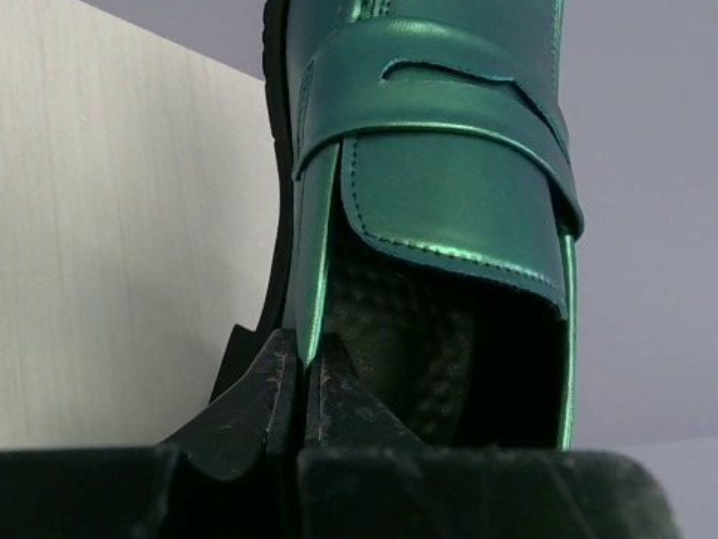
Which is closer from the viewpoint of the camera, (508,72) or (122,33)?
(508,72)

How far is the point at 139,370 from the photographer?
199 millimetres

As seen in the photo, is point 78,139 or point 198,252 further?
point 198,252

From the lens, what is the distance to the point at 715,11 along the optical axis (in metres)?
0.327

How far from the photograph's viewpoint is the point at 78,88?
206 mm

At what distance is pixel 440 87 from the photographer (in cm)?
13.0

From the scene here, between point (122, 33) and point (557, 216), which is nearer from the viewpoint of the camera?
point (557, 216)

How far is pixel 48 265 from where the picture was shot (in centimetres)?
18.0

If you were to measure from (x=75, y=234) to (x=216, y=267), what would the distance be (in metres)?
0.064

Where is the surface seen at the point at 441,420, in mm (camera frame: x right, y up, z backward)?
(22, -41, -160)

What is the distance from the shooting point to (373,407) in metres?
0.094

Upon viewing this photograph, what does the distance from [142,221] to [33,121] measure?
4.9 centimetres

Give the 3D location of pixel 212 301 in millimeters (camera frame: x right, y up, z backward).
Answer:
(-60, -13, -237)

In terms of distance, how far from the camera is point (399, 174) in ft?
0.405

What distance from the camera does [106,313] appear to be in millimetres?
194

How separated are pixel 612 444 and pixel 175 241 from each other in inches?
30.45

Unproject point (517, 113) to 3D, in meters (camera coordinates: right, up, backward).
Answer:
(0.036, 0.035, -0.135)

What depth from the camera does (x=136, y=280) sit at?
8.18 inches

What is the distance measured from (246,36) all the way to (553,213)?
262 millimetres

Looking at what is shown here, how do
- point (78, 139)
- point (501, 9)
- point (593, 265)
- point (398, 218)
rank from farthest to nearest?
1. point (593, 265)
2. point (78, 139)
3. point (501, 9)
4. point (398, 218)

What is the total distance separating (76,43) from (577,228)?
0.610ft

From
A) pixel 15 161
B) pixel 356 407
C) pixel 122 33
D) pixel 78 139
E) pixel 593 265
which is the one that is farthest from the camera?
pixel 593 265

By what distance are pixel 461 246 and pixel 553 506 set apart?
0.090 m
